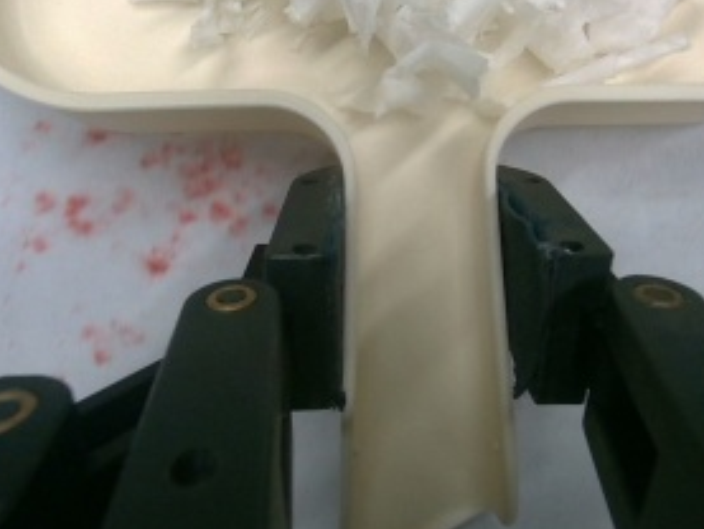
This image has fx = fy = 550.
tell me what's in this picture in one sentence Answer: a black gripper is holding the handle of a cream dustpan-like scoop with white shreds in it, over a white surface with red spots.
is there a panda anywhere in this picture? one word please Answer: no
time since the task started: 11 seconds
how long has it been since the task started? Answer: it's been 11 seconds since the task started.
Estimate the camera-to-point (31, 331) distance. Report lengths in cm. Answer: 11.6 centimetres
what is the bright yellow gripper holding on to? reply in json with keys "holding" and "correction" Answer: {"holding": "the handle of a cream scoop-like tool", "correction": "the gripper is black, not bright yellow"}
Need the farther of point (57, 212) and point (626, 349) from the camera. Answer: point (57, 212)
